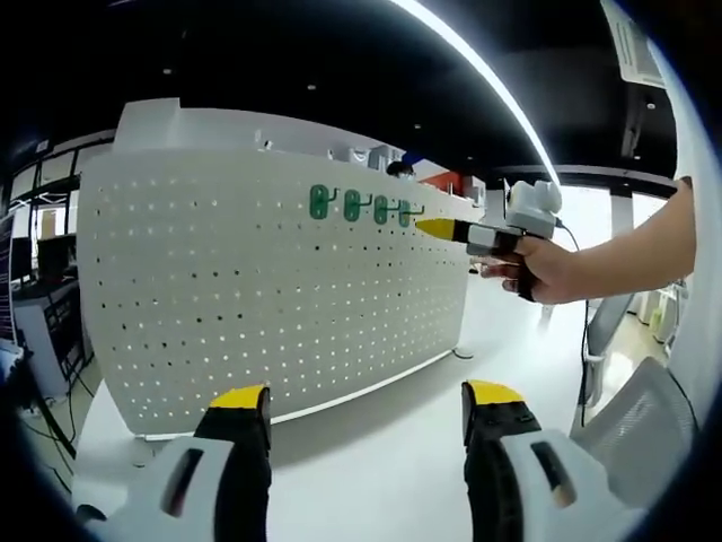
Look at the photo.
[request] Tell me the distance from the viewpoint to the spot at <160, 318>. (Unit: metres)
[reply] 0.192 m from the camera.
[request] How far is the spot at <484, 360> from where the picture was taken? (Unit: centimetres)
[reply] It's 51.1 cm away.
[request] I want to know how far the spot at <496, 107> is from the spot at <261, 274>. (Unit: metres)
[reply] It comes to 3.504 m.
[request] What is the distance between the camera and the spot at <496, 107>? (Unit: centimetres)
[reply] Estimated at 220.5 cm.
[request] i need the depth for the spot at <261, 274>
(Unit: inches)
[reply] Roughly 10.3 in from the viewpoint.
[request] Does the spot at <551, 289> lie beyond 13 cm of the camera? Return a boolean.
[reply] true
